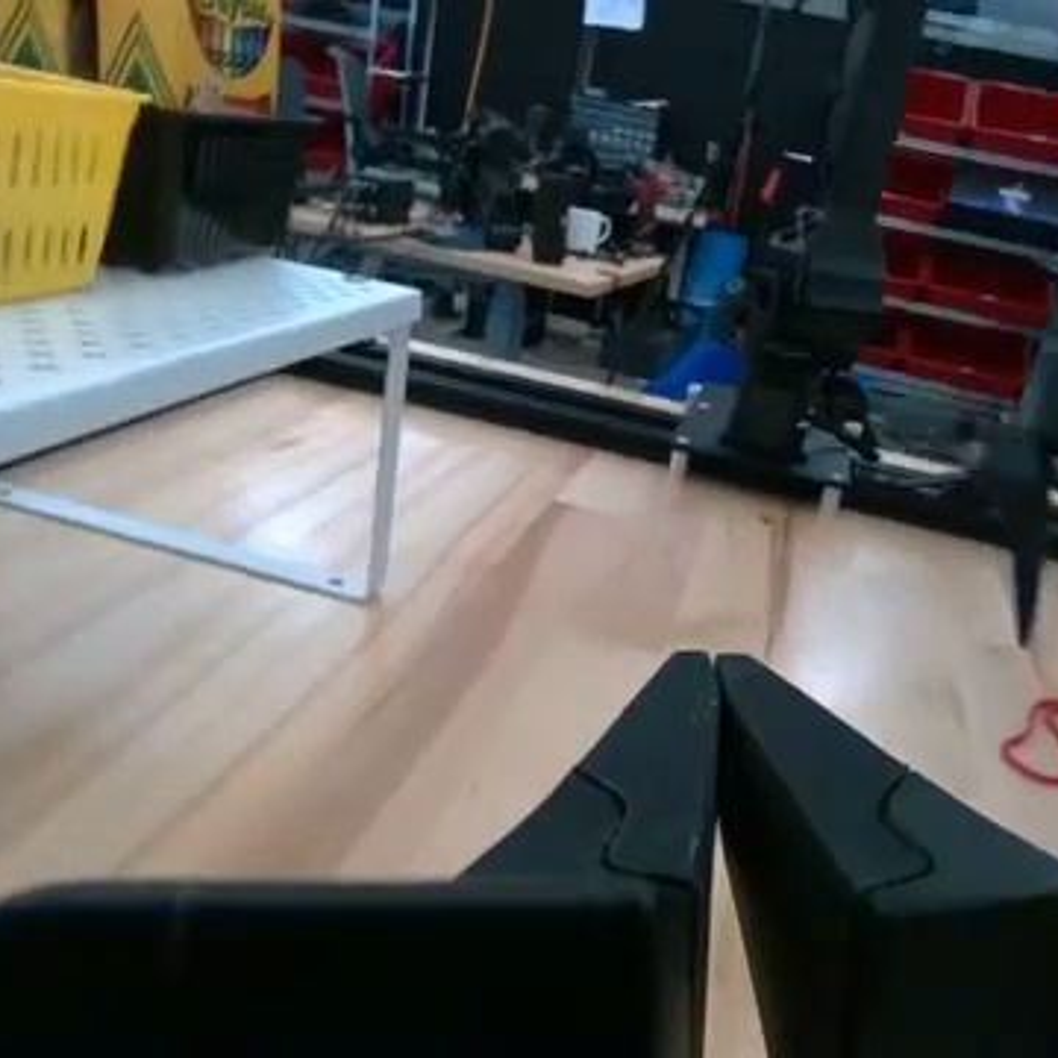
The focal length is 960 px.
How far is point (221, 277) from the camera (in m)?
0.332
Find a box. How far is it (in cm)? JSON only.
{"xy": [189, 48], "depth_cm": 30.7}
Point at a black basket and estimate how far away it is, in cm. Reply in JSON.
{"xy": [216, 163], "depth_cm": 31.8}
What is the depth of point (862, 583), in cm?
54.5
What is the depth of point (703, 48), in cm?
381.9
